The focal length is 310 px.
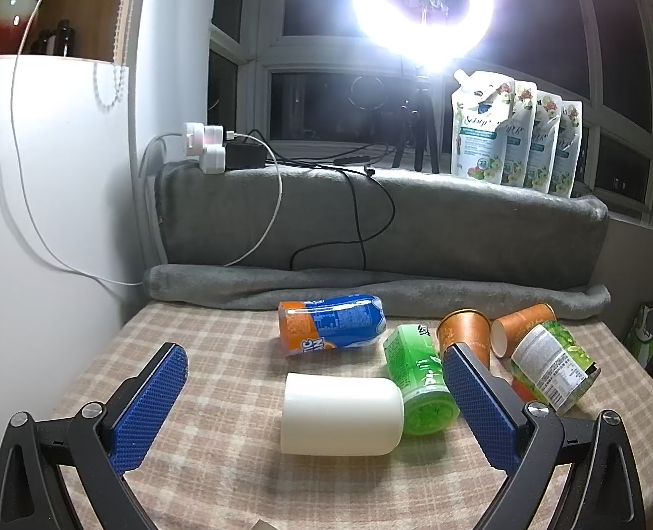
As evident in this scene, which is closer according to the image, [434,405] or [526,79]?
[434,405]

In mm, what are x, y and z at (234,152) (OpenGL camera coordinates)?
(-136, 167, -419)

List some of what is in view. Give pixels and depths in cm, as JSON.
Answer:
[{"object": "rolled grey blanket", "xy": [370, 285], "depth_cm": 44.0}, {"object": "white cup", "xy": [341, 415], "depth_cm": 21.3}, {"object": "green bottle", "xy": [417, 382], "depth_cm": 24.9}, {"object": "table", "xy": [202, 471], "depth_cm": 20.3}]

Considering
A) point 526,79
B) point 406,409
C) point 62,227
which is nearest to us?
point 406,409

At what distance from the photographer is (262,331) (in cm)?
39.7

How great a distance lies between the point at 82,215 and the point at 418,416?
47.9cm

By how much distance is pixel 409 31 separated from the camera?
0.40 meters

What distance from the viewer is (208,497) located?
18.2 centimetres

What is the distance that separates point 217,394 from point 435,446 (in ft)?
0.75

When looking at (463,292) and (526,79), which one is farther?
(526,79)

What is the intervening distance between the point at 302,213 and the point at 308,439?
0.31 metres

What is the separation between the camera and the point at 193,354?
345 mm

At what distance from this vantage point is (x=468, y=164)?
0.51 meters

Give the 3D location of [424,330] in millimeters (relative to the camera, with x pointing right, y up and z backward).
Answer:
(110, -74, -327)

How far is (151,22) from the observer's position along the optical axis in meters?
0.35

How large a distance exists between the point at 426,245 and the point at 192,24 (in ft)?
2.25

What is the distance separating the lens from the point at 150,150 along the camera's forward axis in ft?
1.49

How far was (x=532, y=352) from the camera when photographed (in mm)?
272
